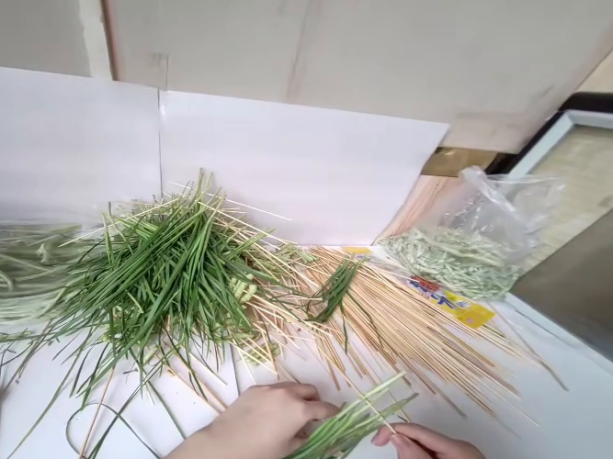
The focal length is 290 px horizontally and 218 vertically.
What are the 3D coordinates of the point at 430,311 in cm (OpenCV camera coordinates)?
(21.7, 20.1, 57.3)

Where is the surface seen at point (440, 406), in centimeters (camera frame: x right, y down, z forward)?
(17.0, 30.3, 38.7)

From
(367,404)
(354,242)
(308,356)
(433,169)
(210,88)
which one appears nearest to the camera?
(367,404)

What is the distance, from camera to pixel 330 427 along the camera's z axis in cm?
24.4

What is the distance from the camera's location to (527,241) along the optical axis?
0.607m

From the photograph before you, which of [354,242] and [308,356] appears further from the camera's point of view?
[354,242]

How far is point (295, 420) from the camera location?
9.75 inches

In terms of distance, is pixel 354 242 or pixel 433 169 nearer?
pixel 433 169

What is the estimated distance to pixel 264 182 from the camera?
0.600m

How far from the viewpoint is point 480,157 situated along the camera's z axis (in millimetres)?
828

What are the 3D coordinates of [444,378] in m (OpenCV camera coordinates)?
(0.192, 0.282, 0.437)

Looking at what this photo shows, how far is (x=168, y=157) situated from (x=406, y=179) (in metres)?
0.481

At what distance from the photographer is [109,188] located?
481 millimetres

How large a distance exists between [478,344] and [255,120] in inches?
24.16

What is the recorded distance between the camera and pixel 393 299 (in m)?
0.581

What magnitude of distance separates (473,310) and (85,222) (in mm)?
741

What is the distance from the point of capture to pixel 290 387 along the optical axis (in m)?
0.290

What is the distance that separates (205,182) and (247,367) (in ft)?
1.363

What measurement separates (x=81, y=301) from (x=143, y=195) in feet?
0.914

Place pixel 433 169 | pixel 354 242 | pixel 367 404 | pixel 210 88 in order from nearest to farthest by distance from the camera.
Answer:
pixel 367 404 < pixel 210 88 < pixel 433 169 < pixel 354 242

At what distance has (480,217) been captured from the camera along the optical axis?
0.624 meters

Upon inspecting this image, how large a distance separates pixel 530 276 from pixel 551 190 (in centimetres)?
24.4
